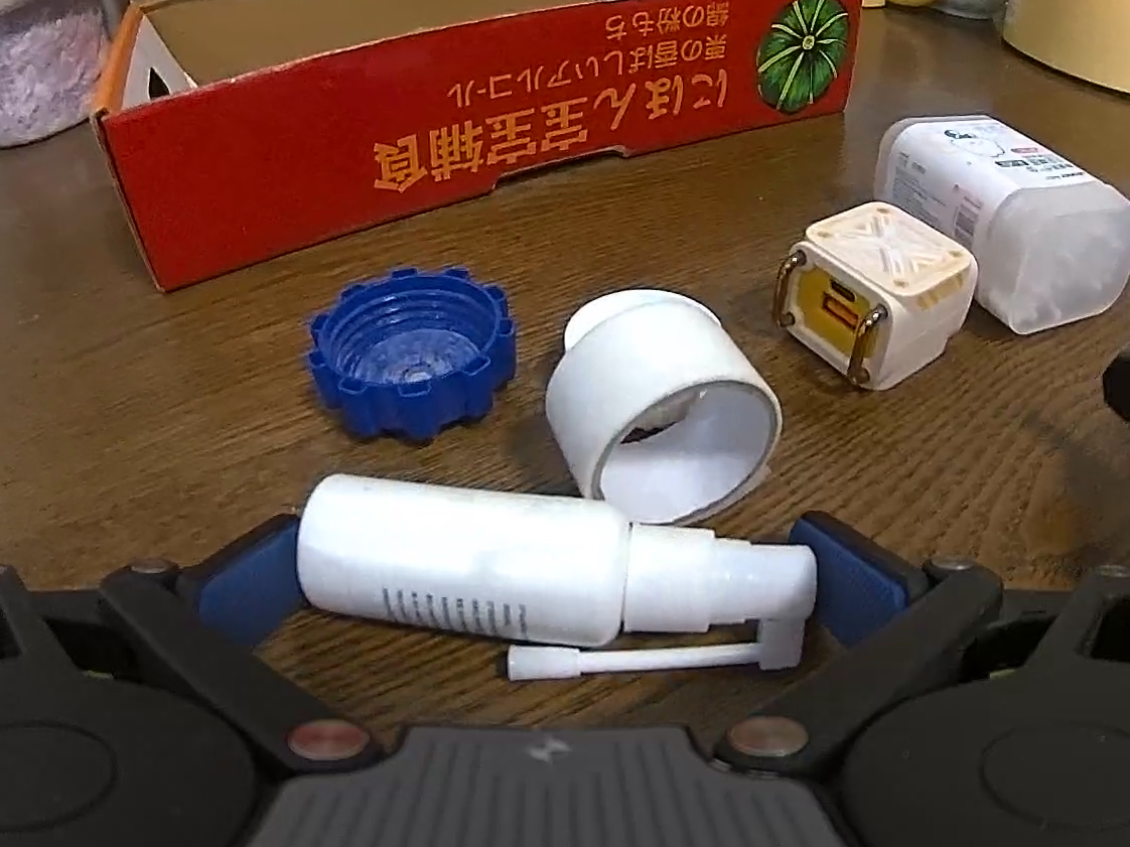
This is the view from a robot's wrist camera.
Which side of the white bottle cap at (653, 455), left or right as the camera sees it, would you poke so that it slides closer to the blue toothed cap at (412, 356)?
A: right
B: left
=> A: right
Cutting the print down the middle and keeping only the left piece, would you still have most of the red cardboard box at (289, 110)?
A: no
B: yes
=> B: yes
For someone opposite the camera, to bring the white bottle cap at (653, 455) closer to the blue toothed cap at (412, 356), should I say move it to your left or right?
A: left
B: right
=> B: right
